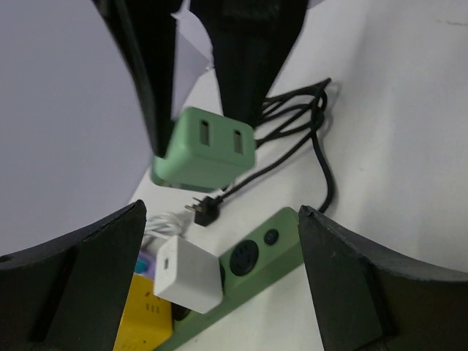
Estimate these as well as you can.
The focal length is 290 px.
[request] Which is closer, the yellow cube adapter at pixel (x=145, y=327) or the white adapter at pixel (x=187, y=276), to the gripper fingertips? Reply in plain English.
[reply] The white adapter, it's closer.
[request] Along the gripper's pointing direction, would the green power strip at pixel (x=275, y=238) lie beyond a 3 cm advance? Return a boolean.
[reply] true
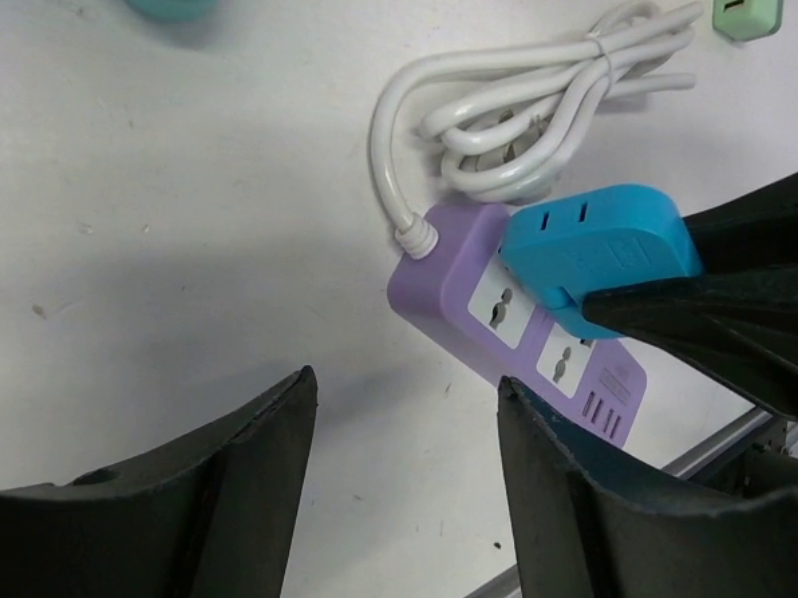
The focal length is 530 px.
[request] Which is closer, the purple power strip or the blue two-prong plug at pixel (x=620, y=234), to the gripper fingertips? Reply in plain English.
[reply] The purple power strip, it's closer.
